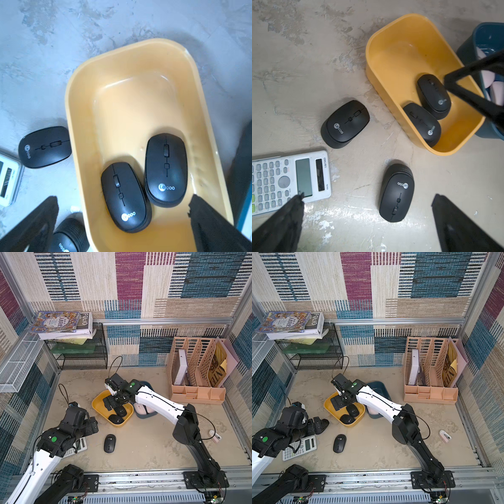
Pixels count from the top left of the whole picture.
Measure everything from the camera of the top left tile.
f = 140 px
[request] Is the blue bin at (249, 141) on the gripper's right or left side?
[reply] Right, judging by the image.
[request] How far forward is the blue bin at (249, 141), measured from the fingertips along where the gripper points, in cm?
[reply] 9 cm more.
